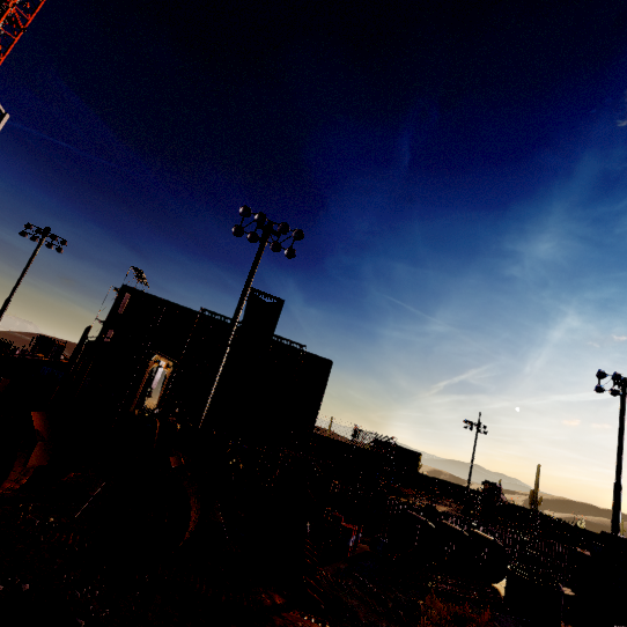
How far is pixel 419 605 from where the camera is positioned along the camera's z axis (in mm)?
10184

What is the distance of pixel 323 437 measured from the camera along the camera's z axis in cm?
4116

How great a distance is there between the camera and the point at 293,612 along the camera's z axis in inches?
296

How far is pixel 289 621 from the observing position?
7.02 m

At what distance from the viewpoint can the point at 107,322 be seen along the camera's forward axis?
36248mm

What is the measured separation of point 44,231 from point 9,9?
2262 cm

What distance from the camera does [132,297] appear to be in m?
41.2

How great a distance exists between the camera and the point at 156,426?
29.1 feet

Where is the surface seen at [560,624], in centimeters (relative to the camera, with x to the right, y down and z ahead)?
(819, 1035, 1255)

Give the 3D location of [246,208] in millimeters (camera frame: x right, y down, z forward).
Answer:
(-2753, -4256, 14921)

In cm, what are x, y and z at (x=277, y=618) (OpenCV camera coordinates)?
(-72, 580, 700)

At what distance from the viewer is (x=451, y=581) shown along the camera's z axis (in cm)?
1354

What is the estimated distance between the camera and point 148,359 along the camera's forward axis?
9365 mm
